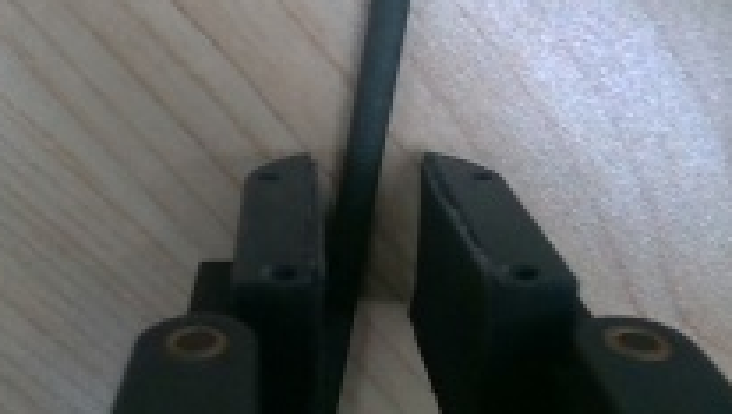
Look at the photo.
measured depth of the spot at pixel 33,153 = 103 mm.
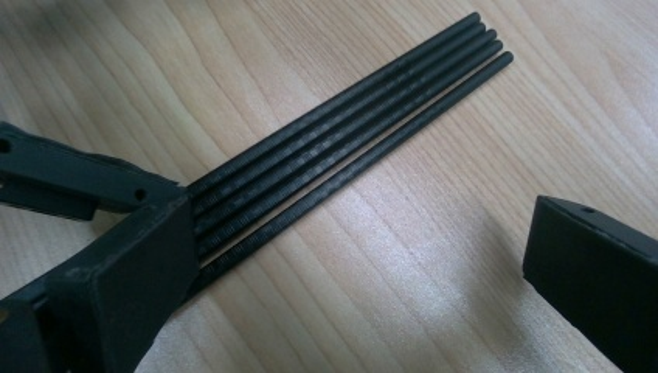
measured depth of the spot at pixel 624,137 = 112 mm.
